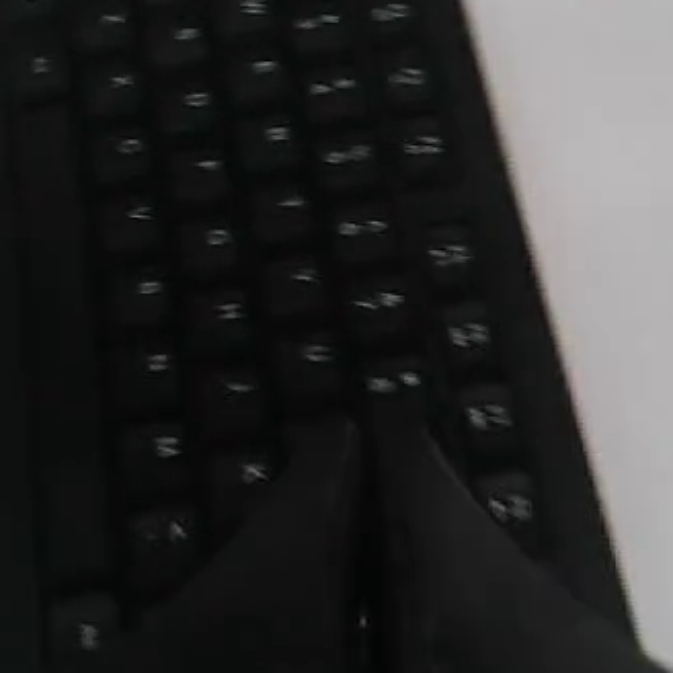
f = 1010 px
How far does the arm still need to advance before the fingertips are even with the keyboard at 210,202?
Around 14 centimeters to go.
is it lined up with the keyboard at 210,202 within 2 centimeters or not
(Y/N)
N.
